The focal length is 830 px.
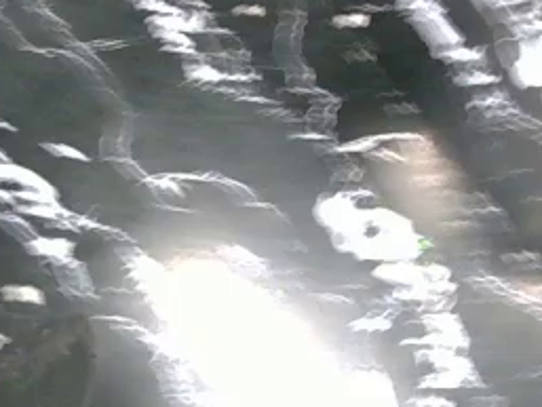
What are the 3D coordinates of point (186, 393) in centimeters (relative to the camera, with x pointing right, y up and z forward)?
(-3.4, -7.9, 34.1)

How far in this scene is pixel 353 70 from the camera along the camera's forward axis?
0.379 m

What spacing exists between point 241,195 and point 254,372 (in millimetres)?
76

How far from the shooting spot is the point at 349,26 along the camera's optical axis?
0.382 metres

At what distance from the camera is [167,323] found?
34.3cm

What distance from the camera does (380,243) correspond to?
37.1 cm

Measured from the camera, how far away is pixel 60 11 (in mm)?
350

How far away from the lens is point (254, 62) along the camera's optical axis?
36.8 cm

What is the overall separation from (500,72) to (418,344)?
14.0 cm

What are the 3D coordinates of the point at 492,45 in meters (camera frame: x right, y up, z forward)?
(0.109, 0.078, 0.400)

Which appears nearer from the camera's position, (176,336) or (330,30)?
(176,336)

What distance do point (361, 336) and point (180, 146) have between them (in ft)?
0.376

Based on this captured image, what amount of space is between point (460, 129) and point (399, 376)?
0.395 ft

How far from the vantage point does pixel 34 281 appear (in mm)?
333

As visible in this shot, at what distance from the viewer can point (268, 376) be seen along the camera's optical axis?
1.150ft

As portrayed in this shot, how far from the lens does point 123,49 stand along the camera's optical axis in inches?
13.95

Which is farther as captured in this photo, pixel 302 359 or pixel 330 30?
pixel 330 30

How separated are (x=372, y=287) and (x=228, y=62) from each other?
118 mm

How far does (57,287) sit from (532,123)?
0.772ft

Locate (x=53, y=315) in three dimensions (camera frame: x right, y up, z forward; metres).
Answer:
(-0.085, -0.045, 0.333)
